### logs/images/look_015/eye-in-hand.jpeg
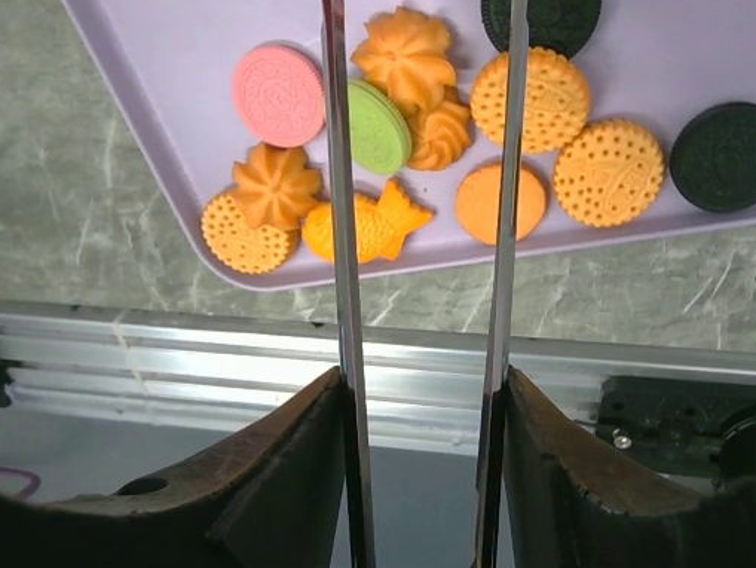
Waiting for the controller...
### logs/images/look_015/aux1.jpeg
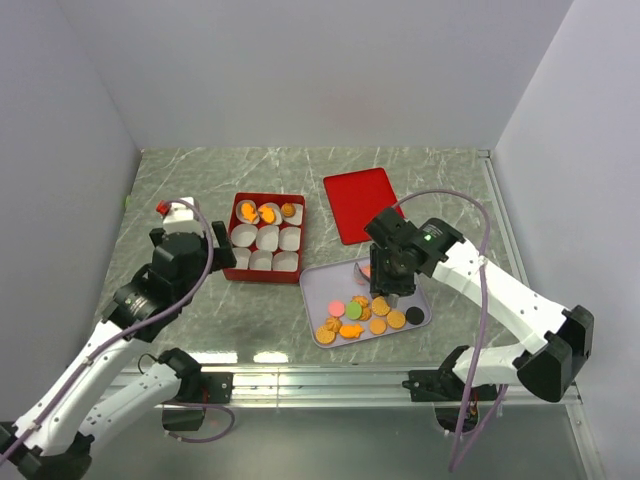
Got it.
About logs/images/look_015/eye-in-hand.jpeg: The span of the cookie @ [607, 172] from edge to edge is 0.05 meters.
